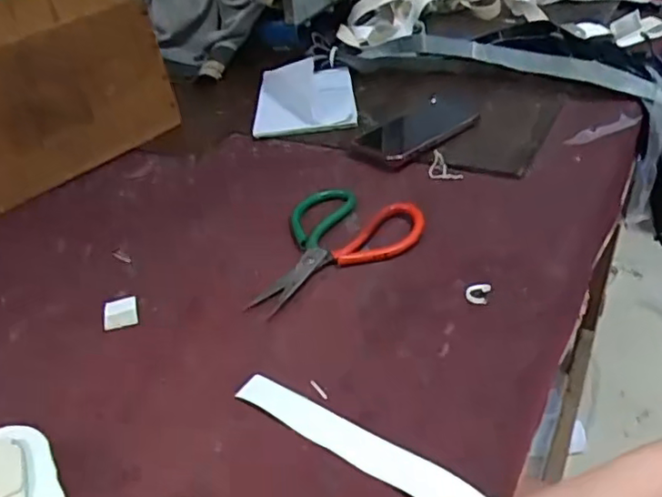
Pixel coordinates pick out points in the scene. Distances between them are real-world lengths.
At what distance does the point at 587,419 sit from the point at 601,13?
74.2cm

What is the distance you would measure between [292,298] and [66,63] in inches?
15.39

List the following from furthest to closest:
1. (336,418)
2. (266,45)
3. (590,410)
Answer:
(590,410) → (266,45) → (336,418)

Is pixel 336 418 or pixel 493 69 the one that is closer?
pixel 336 418

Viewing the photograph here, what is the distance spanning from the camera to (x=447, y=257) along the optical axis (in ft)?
1.80

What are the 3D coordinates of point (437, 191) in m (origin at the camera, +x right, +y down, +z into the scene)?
(0.111, -0.059, 0.639)

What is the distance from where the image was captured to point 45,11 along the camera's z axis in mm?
839

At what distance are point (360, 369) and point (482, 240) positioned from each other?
0.609 feet

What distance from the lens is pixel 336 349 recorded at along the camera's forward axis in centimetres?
46.7

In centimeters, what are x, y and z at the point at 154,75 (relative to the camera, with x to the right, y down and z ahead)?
(-21.7, -21.2, 75.4)

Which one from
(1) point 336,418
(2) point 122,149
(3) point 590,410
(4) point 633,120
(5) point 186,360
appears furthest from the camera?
(3) point 590,410

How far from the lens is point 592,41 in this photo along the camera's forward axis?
83.6cm

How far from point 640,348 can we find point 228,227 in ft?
3.56

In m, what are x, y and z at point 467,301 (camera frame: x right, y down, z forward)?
(0.112, 0.043, 0.502)

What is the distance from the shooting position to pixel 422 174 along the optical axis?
2.192 ft

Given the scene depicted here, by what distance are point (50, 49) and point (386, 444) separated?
0.54m

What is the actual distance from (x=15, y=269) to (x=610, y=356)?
1189 mm

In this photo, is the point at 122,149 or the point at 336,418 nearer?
the point at 336,418

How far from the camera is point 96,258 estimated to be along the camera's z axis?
0.61 meters

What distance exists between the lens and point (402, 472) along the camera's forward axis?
0.38 metres

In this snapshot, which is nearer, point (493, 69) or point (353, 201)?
point (353, 201)

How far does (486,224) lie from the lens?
57.5 cm

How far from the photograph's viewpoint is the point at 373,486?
14.82 inches
